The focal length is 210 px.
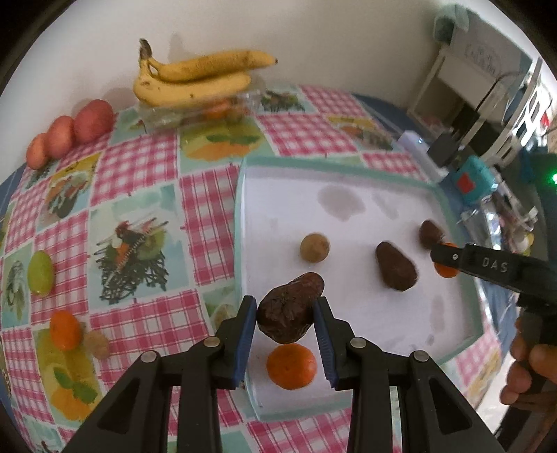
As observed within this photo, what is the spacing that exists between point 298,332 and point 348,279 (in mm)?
101

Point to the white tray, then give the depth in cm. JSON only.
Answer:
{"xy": [348, 174], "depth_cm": 23.2}

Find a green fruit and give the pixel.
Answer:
(40,274)

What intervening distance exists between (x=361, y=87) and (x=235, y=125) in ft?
1.236

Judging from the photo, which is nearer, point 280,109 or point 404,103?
point 280,109

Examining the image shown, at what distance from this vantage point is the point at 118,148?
0.219m

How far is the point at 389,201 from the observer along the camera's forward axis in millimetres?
251

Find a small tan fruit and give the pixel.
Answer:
[97, 343]

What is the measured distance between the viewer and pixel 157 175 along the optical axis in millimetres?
204

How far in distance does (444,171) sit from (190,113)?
0.426 meters

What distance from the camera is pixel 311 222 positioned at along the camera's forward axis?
21.2 centimetres

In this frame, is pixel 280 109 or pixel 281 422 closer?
pixel 281 422

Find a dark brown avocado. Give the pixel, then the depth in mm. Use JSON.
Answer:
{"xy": [291, 308], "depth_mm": 107}

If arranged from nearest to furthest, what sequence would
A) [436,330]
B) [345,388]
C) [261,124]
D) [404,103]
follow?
[345,388] < [436,330] < [261,124] < [404,103]

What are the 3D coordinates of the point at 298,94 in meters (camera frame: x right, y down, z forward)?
(0.033, -0.294, 0.344)

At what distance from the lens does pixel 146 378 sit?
49 mm

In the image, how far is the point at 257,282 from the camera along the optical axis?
177mm

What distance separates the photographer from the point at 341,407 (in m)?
0.119

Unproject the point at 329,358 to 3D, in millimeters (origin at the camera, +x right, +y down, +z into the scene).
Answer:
(18, 43, 72)

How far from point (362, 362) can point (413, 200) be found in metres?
0.280

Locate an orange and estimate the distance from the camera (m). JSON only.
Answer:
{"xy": [291, 361], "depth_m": 0.131}

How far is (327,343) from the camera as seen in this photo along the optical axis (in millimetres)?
80
